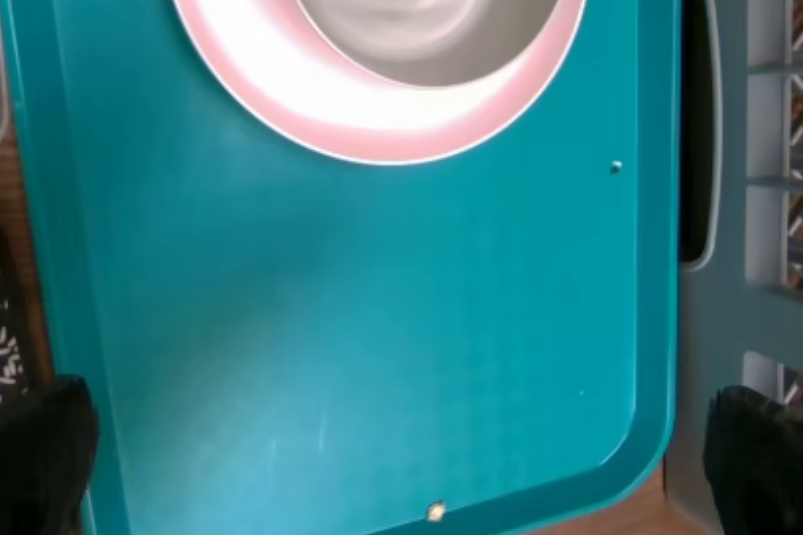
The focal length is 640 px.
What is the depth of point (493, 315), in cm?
32.7
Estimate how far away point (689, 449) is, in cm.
36.3
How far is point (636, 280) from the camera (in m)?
0.353
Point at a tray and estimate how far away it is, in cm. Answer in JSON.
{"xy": [369, 341], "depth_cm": 30.7}
